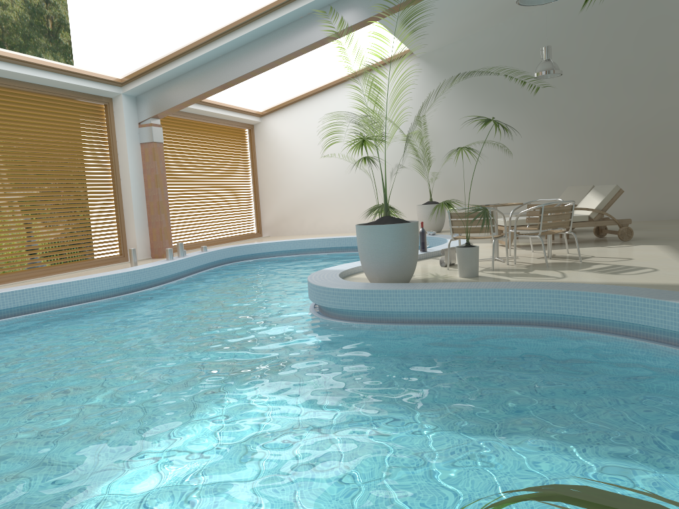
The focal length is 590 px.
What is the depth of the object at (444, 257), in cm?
739.8
